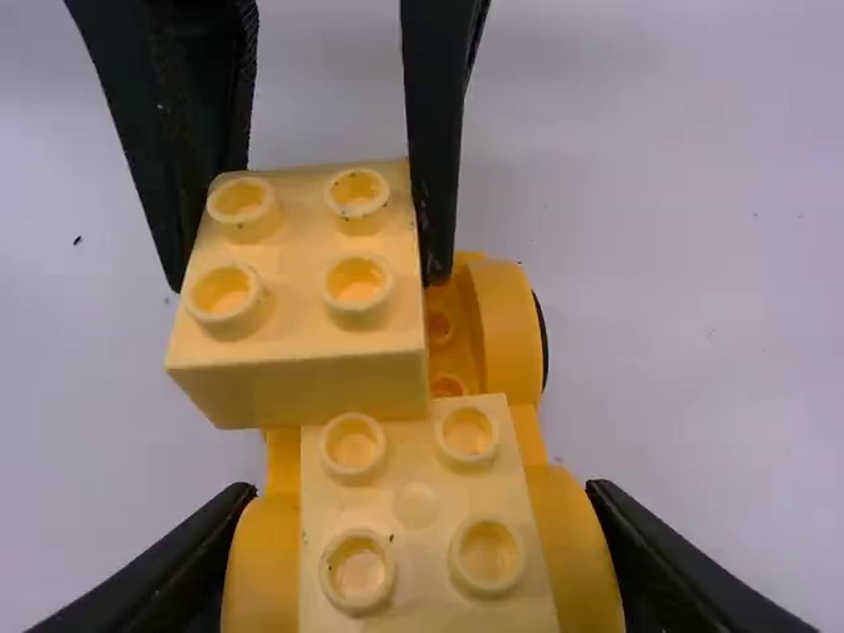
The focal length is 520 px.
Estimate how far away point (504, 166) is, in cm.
18.0
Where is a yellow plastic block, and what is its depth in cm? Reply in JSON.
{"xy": [300, 326], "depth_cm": 6.6}
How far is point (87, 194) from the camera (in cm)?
16.7
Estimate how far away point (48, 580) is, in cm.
10.0
